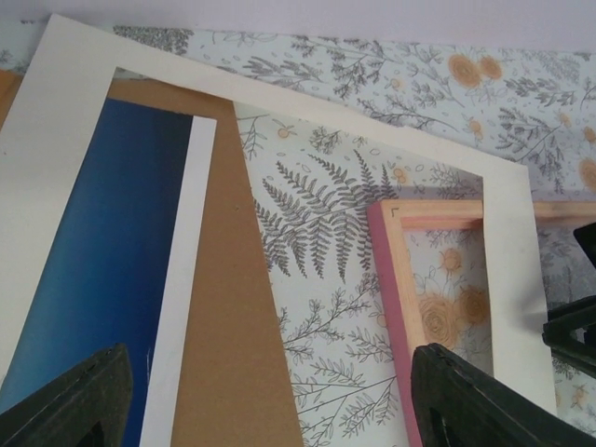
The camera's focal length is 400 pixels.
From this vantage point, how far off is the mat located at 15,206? 22.1 cm
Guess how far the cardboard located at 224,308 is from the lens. 25.4 cm
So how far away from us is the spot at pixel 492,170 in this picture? 39.5 cm
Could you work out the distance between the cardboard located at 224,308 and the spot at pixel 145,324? 4.9 cm
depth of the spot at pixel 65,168 23.9 cm
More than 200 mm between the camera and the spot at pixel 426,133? yep
